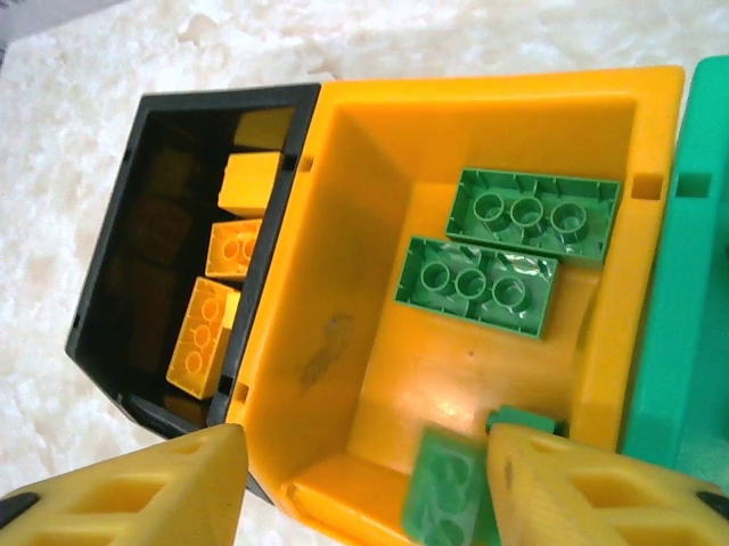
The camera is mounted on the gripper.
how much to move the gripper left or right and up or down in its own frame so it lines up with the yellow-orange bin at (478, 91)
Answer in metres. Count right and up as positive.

(0.036, 0.064)

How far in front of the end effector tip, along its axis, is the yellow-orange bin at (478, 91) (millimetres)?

86

